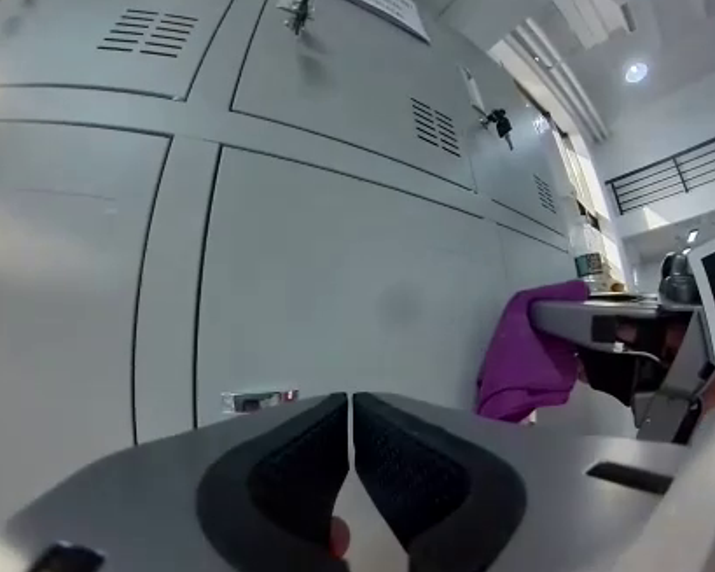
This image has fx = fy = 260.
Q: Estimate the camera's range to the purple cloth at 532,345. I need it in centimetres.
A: 19.3
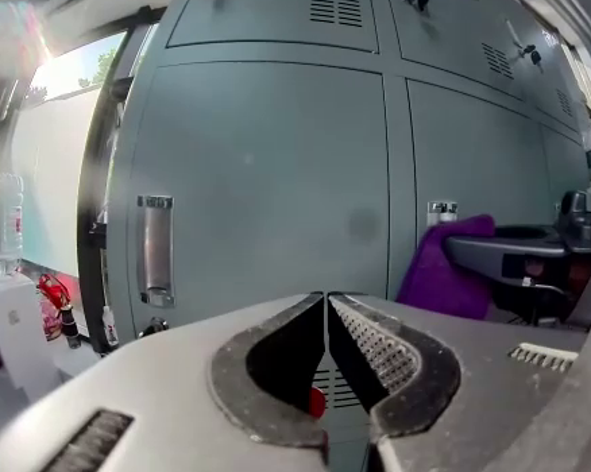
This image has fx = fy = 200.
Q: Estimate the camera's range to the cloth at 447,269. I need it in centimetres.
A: 15.6
